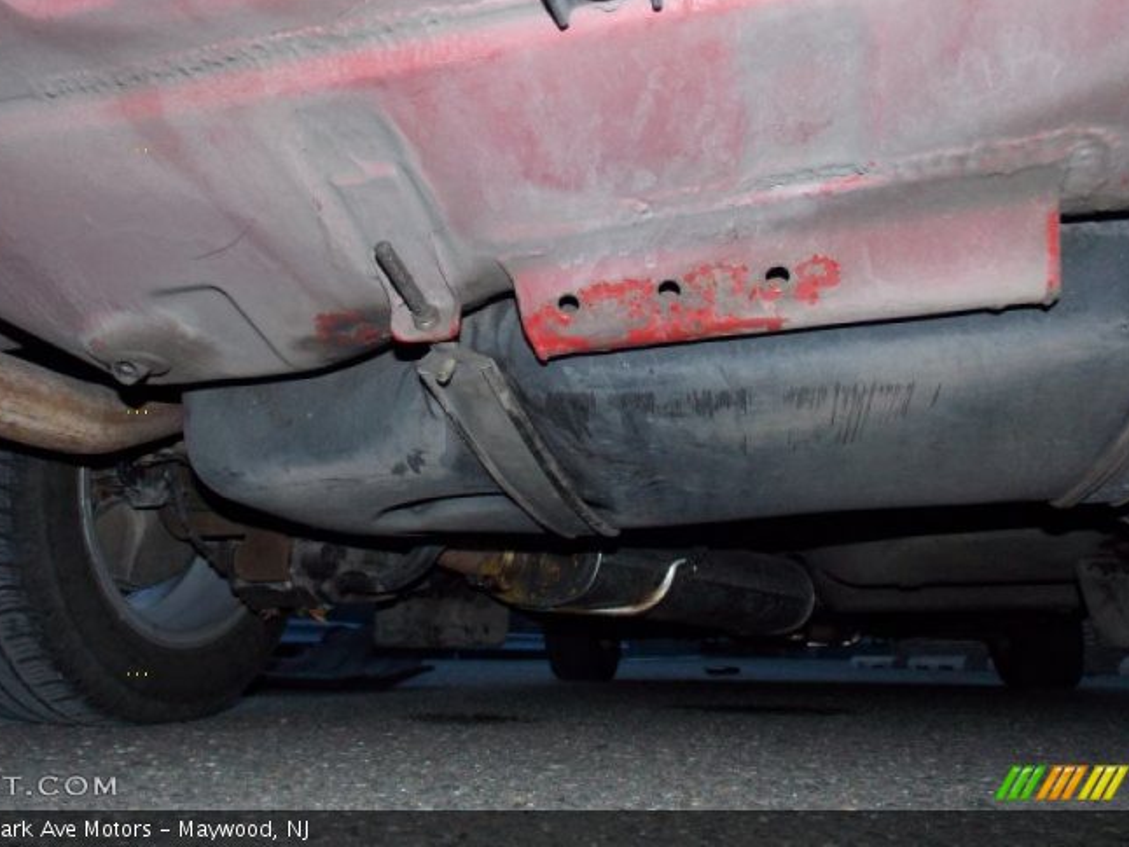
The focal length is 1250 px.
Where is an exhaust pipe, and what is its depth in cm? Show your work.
Location: (649, 585)
Edge pixels: (439, 564), (813, 599)
Size in pixels = sqrt((813 - 439)**2 + (599 - 564)**2) = 376 px
Real size ~ 53.3 cm
Depth = focal length * real size / size in pixels = 1250 * 53.3 / 376 = 177.2 cm
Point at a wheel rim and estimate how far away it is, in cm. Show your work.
Location: (156, 599)
Edge pixels: (77, 489), (221, 636)
Size in pixels = sqrt((221 - 77)**2 + (636 - 489)**2) = 206 px
Real size ~ 28.3 cm
Depth = focal length * real size / size in pixels = 1250 * 28.3 / 206 = 171.7 cm
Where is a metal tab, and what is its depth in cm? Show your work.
Location: (507, 439)
Edge pixels: (434, 348), (582, 535)
Size in pixels = sqrt((582 - 434)**2 + (535 - 348)**2) = 238 px
Real size ~ 21.7 cm
Depth = focal length * real size / size in pixels = 1250 * 21.7 / 238 = 114.0 cm
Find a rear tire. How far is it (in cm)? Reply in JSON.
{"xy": [42, 598], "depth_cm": 143.9}
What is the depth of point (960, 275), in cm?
92.7
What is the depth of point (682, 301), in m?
0.97
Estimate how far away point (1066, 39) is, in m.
0.84
